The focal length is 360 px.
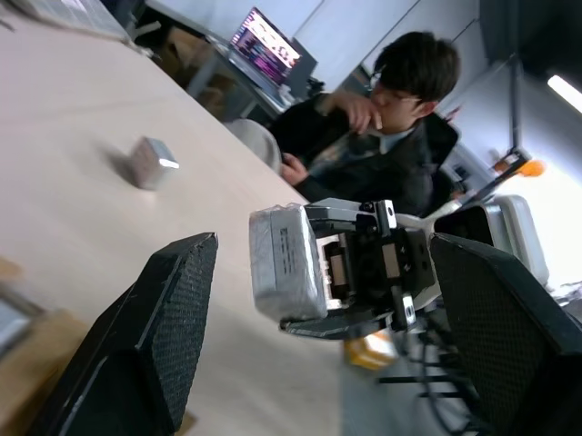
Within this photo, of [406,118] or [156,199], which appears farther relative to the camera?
[406,118]

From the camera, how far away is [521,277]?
70mm

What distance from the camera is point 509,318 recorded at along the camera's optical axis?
0.219ft

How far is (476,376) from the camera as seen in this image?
7.7 centimetres

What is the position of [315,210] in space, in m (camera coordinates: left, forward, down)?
(-0.011, 0.168, -0.005)

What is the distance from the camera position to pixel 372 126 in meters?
1.01

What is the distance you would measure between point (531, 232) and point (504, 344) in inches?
4.54

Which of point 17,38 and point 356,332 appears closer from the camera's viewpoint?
point 356,332

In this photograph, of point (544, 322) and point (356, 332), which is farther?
point (356, 332)

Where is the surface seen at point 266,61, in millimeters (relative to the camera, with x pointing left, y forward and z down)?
(106, 1599, -713)

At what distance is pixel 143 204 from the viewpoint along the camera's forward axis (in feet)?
1.14

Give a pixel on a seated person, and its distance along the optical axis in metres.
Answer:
(386, 146), 1.013 metres

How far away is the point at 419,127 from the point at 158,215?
88.3 centimetres

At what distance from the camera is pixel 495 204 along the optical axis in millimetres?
166

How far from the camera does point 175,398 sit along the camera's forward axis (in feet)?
0.23

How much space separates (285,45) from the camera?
1.60 meters

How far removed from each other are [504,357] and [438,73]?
1.01 meters

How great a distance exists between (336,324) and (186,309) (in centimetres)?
10.7
